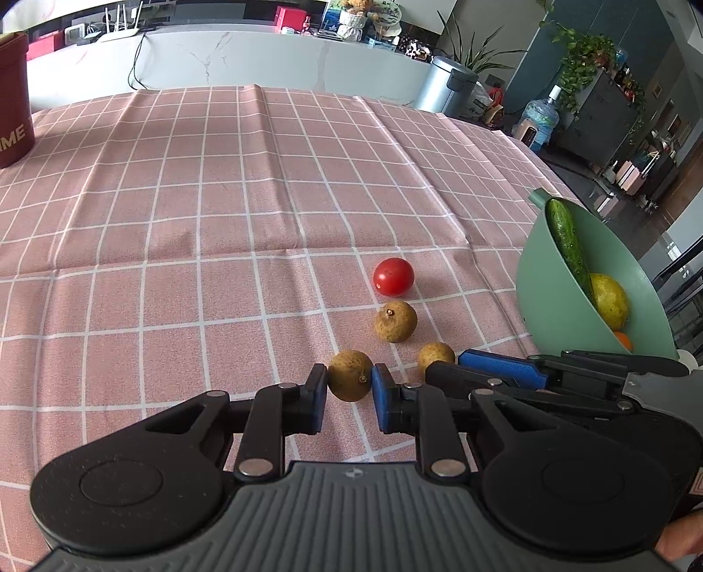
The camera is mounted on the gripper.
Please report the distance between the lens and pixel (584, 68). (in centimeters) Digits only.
164.9
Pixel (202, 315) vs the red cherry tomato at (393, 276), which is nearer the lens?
pixel (202, 315)
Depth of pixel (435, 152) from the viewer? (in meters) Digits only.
0.424
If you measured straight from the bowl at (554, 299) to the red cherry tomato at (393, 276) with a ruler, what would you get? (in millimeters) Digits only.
120
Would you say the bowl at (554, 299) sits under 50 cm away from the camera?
Yes
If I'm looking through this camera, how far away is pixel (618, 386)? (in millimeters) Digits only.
123
